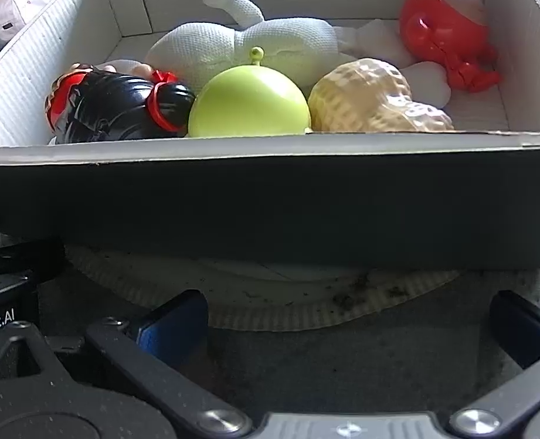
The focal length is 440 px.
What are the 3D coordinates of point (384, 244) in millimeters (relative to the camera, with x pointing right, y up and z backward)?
(40, -9, -150)

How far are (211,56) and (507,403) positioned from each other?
19.8 centimetres

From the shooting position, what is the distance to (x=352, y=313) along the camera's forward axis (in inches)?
7.23

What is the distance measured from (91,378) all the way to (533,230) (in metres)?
0.142

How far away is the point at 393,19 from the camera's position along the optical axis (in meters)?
0.255

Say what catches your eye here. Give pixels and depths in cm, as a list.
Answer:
- white plush (244, 41): 21.0 cm
- peanut toy (373, 100): 16.6 cm
- green ball (250, 105): 17.0 cm

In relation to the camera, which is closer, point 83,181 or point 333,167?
point 333,167

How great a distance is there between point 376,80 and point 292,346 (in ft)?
0.386

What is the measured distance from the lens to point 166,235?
6.71 inches

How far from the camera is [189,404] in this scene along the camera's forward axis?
67 mm

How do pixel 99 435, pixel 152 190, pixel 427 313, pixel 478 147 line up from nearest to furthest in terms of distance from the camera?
pixel 99 435, pixel 478 147, pixel 152 190, pixel 427 313

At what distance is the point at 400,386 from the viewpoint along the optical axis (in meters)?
0.162

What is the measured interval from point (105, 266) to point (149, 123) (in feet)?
0.264

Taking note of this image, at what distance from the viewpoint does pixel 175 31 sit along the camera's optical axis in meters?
0.210

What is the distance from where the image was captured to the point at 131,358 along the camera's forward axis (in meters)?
0.081

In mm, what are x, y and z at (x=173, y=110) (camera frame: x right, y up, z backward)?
(-43, 46, -183)

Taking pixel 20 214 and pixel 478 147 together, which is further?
pixel 20 214

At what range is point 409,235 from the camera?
0.465 feet
